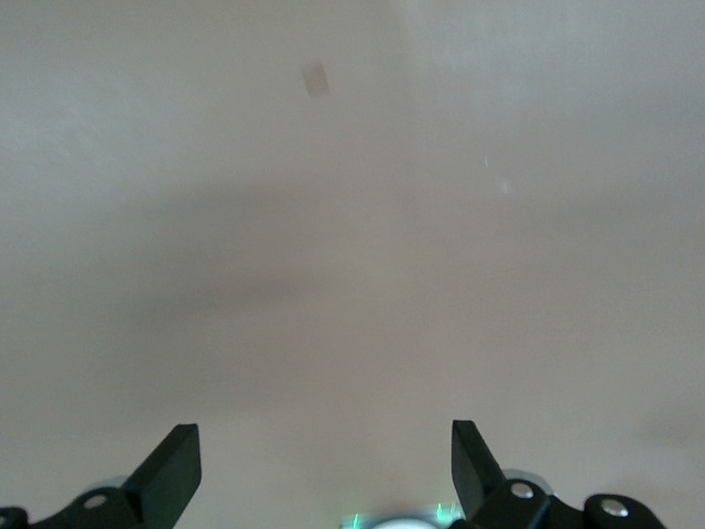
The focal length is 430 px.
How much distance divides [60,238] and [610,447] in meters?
0.811

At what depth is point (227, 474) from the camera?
2.123 ft

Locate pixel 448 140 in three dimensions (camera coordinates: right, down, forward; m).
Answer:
(0.103, -0.143, 0.474)

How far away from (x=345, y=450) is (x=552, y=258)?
0.397m

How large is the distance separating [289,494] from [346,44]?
2.075 feet

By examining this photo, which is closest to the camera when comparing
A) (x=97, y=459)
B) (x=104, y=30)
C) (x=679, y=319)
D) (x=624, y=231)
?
(x=104, y=30)

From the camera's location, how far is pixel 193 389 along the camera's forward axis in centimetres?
59.0

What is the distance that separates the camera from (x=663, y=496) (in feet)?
2.213

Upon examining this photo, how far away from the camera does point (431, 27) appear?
1.420ft

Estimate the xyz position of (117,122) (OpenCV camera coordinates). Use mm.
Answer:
(-261, -160, 463)

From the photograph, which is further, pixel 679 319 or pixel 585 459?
pixel 585 459

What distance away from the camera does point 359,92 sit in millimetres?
455

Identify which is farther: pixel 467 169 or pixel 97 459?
pixel 97 459

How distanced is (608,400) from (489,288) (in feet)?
0.857

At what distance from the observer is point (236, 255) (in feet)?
1.704

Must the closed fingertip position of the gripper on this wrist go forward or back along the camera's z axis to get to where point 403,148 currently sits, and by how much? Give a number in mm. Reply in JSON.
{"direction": "forward", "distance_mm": 312}

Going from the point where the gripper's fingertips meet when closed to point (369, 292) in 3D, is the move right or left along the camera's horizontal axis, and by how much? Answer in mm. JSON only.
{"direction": "right", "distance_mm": 28}

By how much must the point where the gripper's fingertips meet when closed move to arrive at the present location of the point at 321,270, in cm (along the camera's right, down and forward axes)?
(-3.3, -6.1, 36.4)

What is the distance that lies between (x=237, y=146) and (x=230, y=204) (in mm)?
67

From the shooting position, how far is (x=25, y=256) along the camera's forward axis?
51.6 centimetres

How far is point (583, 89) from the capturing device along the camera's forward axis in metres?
0.456

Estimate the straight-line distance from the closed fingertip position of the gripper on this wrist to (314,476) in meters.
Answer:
0.552

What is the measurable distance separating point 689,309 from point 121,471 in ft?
2.739

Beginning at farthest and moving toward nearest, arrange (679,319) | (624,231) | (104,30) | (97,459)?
(97,459) → (679,319) → (624,231) → (104,30)

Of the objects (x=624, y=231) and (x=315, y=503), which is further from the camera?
(x=315, y=503)

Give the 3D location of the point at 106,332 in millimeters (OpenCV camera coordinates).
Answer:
(-327, 83, 556)

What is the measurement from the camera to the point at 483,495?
0.114 meters
